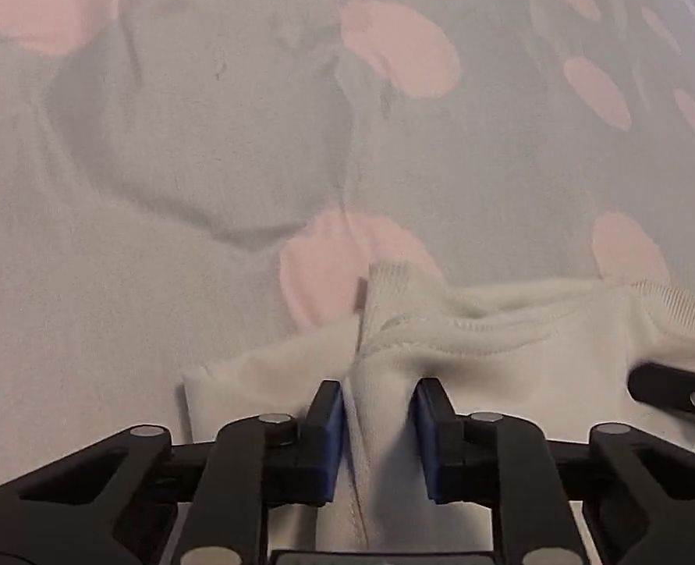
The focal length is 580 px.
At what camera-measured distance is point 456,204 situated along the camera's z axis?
262 millimetres

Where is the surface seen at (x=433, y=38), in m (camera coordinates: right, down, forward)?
(0.048, -0.140, 0.313)

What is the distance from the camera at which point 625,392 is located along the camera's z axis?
0.763 feet

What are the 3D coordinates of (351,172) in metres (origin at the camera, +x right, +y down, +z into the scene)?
(0.001, -0.046, 0.240)

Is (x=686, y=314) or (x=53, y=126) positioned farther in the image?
(x=686, y=314)

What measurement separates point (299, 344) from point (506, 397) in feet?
0.22

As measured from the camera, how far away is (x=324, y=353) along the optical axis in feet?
0.61

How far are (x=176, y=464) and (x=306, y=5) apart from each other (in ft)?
0.82

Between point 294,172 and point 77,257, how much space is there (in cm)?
9.2

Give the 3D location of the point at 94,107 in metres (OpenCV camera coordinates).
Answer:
(-0.094, -0.063, 0.194)

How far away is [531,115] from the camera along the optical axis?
328 mm

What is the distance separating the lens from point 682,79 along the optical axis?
1.710 feet

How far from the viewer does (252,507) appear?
0.245ft

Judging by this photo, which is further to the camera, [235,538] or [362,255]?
[362,255]

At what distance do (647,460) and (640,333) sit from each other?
0.18m

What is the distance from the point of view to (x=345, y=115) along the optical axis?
0.25 m

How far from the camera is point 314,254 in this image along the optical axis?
8.45 inches

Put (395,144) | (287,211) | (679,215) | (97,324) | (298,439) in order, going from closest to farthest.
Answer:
(298,439) < (97,324) < (287,211) < (395,144) < (679,215)

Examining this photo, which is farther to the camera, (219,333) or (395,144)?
(395,144)

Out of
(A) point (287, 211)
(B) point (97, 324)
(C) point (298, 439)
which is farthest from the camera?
(A) point (287, 211)

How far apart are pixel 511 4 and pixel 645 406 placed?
1.004 ft

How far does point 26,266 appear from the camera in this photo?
16.3 centimetres

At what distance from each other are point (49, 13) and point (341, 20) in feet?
0.48
